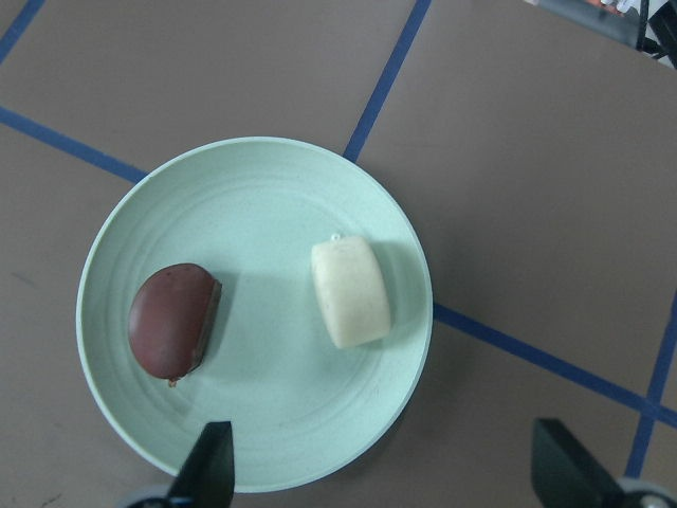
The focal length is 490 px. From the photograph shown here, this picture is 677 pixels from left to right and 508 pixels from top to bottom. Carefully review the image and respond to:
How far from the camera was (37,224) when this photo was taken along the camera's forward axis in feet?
0.985

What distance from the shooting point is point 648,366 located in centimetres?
31.2

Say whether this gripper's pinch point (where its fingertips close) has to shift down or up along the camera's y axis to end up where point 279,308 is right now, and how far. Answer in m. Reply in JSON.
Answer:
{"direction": "up", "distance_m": 0.025}

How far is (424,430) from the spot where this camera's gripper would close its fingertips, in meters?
0.147

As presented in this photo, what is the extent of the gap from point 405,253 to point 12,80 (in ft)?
0.909

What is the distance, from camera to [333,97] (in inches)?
13.03

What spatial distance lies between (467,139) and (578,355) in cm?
15.8

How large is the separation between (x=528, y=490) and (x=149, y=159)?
310mm

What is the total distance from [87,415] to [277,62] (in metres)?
0.251

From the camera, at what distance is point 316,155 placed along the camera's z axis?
11.62 inches

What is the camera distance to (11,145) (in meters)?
0.308

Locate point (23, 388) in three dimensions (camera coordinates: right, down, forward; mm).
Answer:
(-185, 79, 281)

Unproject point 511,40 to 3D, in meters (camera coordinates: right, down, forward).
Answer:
(0.120, -0.152, 0.349)

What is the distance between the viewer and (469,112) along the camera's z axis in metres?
0.336

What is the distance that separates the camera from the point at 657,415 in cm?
30.6

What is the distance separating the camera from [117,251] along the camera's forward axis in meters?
0.285

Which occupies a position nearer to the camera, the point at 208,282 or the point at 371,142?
the point at 208,282

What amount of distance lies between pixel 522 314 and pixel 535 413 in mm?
60

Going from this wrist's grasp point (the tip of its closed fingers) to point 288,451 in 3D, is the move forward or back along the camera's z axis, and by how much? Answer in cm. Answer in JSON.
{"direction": "forward", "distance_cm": 11.6}

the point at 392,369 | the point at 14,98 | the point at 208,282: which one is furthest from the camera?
the point at 14,98

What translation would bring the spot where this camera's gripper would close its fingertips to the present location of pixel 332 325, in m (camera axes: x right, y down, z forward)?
(-0.018, -0.019, 0.104)

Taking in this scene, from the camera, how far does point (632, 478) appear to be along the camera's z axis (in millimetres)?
297

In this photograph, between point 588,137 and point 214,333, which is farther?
point 588,137

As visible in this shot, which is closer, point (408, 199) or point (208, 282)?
point (208, 282)

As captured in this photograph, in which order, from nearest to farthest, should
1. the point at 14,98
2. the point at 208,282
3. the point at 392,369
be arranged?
1. the point at 208,282
2. the point at 392,369
3. the point at 14,98

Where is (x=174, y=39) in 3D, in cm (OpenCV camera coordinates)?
(-11.4, -14.4, 33.0)

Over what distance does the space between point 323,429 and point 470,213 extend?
0.164 meters
